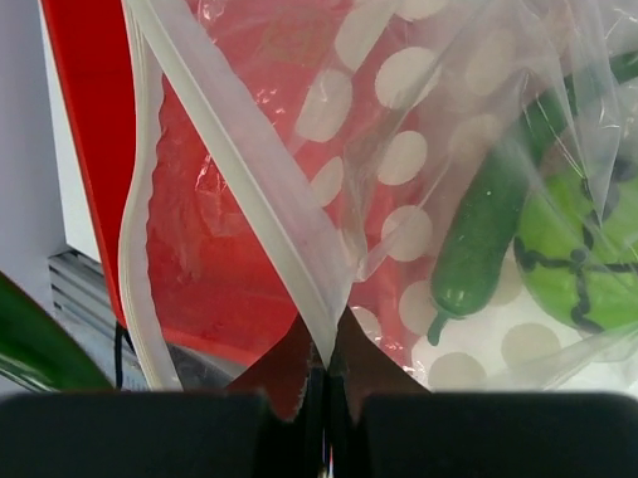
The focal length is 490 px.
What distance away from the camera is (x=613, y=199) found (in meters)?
0.27

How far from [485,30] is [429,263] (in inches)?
5.54

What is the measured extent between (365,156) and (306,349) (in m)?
0.22

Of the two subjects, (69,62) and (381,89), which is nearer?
(381,89)

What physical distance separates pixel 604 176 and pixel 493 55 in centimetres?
9.2

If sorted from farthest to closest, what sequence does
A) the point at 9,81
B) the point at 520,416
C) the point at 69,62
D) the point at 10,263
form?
the point at 10,263, the point at 9,81, the point at 69,62, the point at 520,416

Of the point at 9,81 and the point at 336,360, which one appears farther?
the point at 9,81

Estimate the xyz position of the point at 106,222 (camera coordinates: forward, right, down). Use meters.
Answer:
(0.421, -0.180, -0.014)

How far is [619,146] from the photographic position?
261 mm

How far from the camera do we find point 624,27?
24.8 cm

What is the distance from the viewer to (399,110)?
30.1cm

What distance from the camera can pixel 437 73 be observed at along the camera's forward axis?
0.956ft

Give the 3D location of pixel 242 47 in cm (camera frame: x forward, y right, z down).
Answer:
(30.2, -4.7, -11.7)

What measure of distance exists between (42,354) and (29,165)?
0.56 meters

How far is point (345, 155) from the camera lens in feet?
1.01

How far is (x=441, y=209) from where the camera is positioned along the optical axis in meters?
0.31

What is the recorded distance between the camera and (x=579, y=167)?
269mm

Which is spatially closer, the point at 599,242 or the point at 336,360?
the point at 336,360

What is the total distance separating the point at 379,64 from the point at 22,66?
467 millimetres

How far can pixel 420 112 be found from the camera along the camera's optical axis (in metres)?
0.30

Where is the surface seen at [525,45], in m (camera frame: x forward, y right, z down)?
(0.272, 0.116, -0.108)

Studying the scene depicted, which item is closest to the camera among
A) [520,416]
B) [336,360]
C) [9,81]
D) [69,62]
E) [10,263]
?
[520,416]

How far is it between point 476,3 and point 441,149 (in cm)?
8.4
